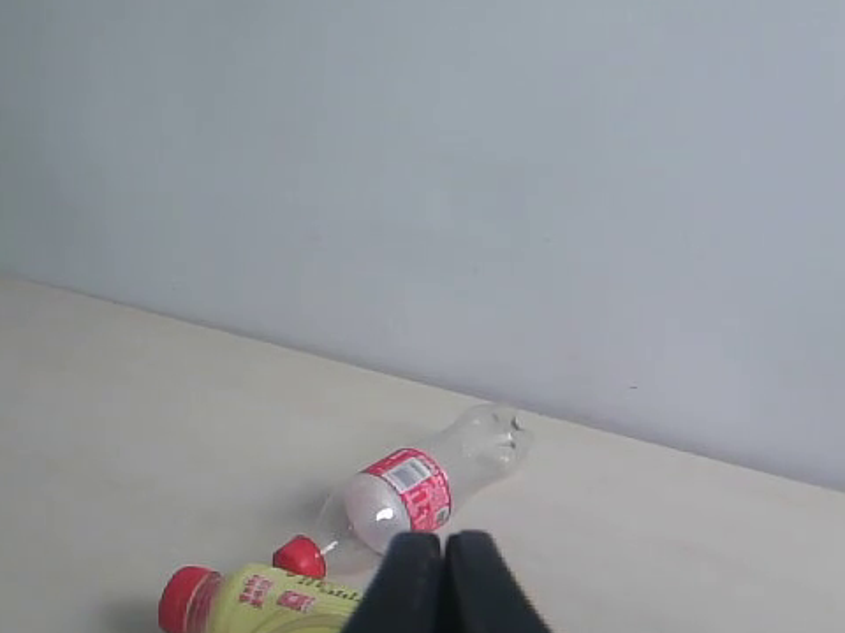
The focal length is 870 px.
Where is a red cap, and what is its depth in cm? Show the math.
Location: (301, 556)
Edge pixels: (279, 549), (325, 561)
Apparent span = sqrt((325 - 279)**2 + (561 - 549)**2) = 48 px
Actual span ~ 3.0 cm
Depth = focal length * actual span / apparent span = 870 * 3.0 / 48 = 54.4 cm
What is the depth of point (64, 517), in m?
0.628
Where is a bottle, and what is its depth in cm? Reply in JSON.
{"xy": [266, 621], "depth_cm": 47.3}
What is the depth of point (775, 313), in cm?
70.6
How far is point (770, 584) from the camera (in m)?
0.615
